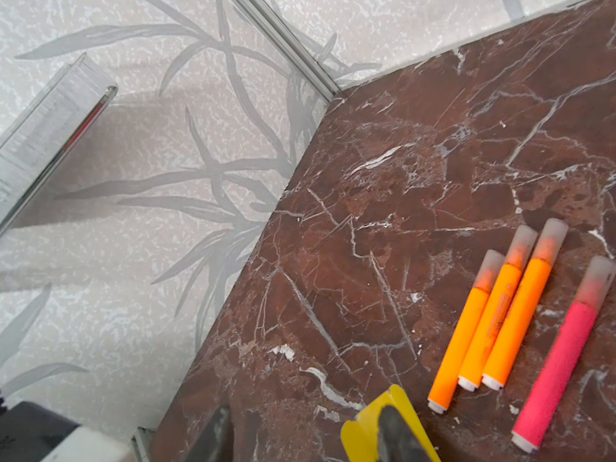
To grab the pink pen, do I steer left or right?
Right.
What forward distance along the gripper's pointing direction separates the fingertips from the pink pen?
10.7 cm along the approach axis.
